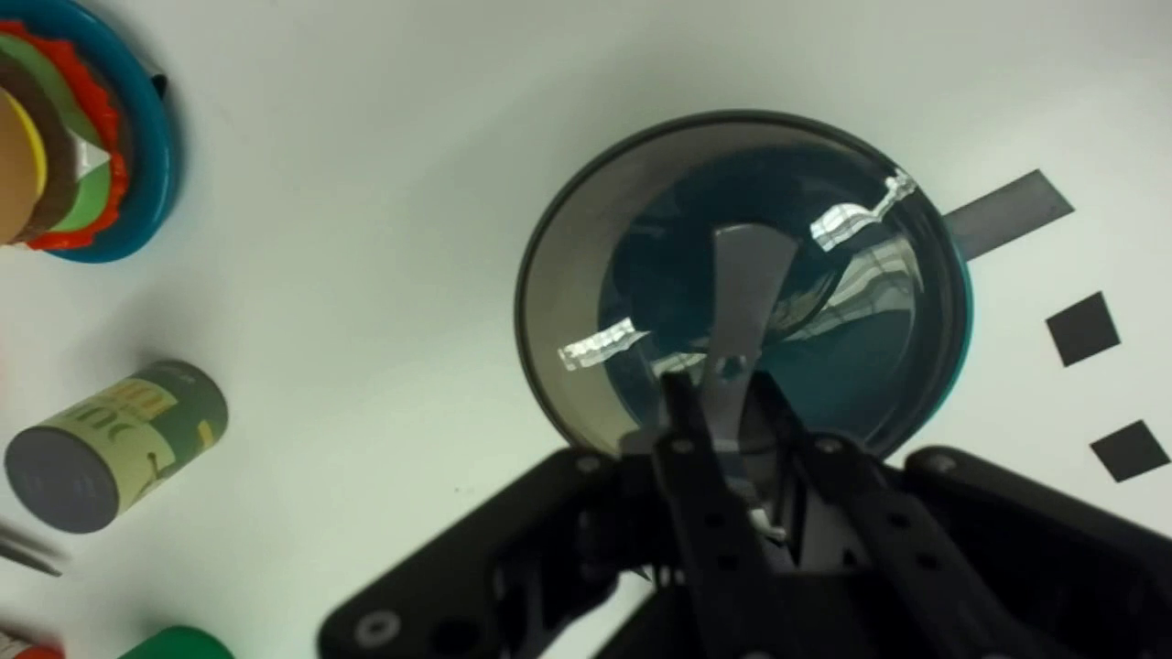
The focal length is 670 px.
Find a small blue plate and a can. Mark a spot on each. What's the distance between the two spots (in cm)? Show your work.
Small blue plate: at (158, 188), depth ≈ 24.7 cm
Can: at (127, 440), depth ≈ 24.3 cm
Offset across the image ≈ 9.3 cm
Depth offset = 24.7 − 24.3 = 0.4 cm
Total distance = √(offset across the image² + depth offset²) = √(9.3² + 0.4²) = 9.3 cm
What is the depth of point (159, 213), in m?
0.251
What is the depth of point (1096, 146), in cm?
20.4
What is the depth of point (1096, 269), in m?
0.216
